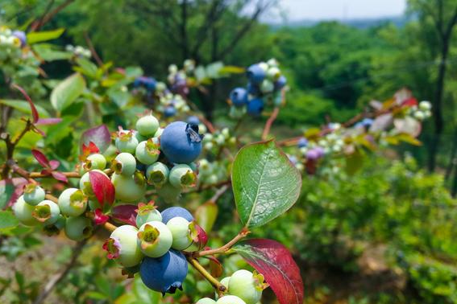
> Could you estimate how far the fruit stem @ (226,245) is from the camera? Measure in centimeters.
Maybe 16.3 cm.
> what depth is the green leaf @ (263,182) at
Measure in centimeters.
Estimated at 16.7 cm.
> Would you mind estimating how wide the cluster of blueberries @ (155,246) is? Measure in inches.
I'd say 1.0 in.
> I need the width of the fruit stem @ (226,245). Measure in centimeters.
Looks like 0.2 cm.
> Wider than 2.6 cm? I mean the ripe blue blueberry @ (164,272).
No.
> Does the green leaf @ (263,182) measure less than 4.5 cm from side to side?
Yes.
